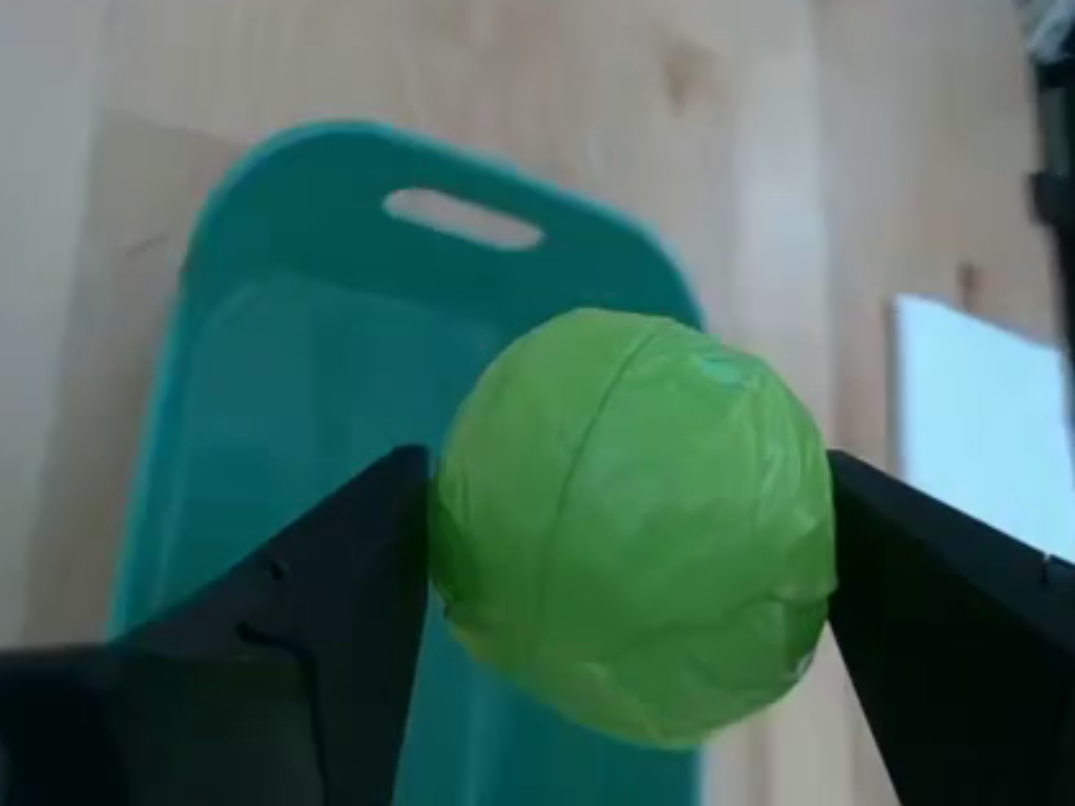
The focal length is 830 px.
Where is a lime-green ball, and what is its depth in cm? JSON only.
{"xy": [634, 563], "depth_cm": 8.4}
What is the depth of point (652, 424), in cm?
8.7
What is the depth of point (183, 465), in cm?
16.2
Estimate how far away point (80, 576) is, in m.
0.15
